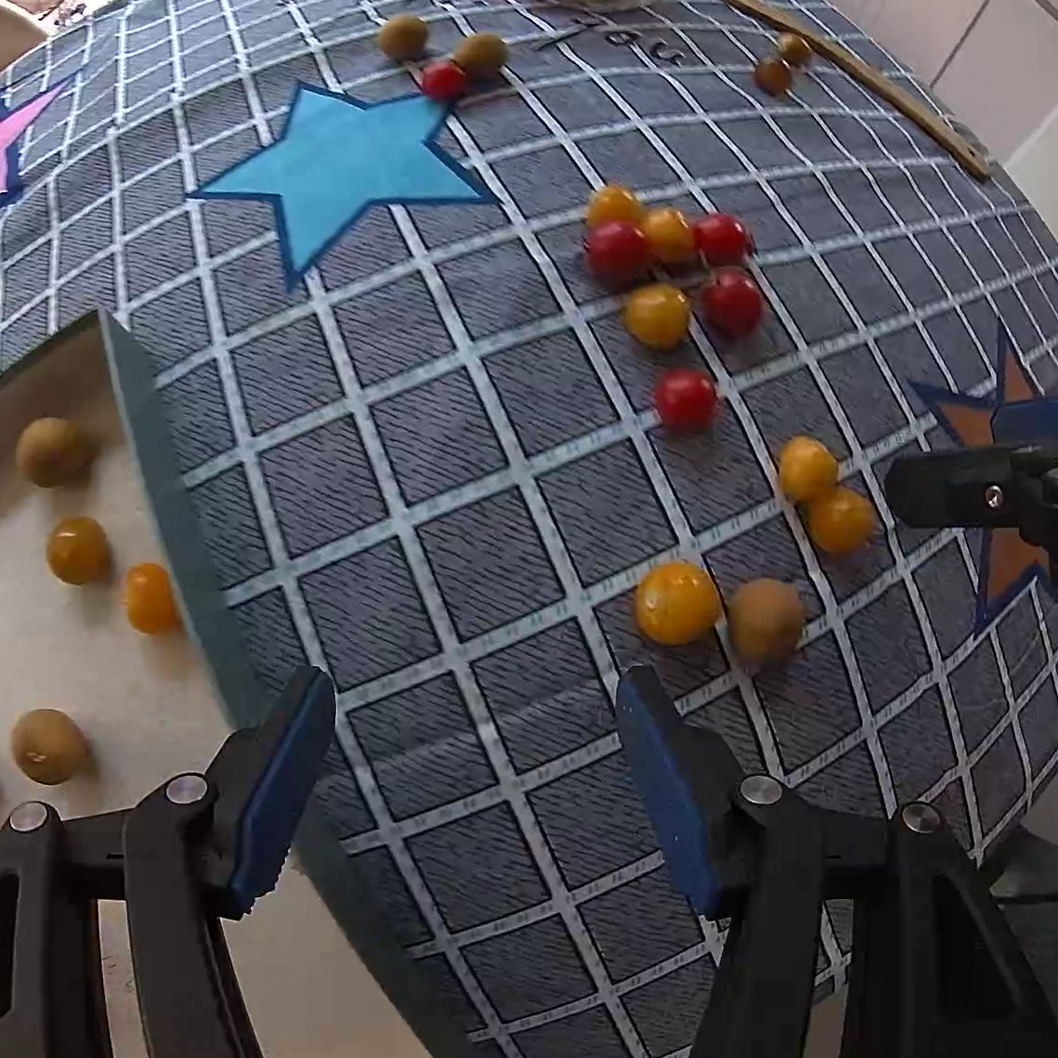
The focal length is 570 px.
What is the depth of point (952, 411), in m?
0.176
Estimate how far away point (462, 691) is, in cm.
16.2
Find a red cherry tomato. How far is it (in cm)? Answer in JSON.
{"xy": [729, 298], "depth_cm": 16.7}
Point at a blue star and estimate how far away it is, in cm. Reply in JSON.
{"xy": [342, 156], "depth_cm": 20.2}
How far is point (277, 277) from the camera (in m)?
0.191
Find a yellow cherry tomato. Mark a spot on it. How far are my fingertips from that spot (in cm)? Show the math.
Where the fingertips would meet: pixel (473, 676), depth ≈ 13.1 cm
Yellow cherry tomato: pixel (678, 605), depth ≈ 14.8 cm
Ahead = object depth − fingertip depth = 14.8 − 13.1 = 1.7 cm
Right of the fingertips ≈ 5.6 cm
Down from the fingertips ≈ -1.4 cm
Total distance = √(ahead² + right² + down²) = √(1.7² + 5.6² + (-1.4)²) = 6.0 cm
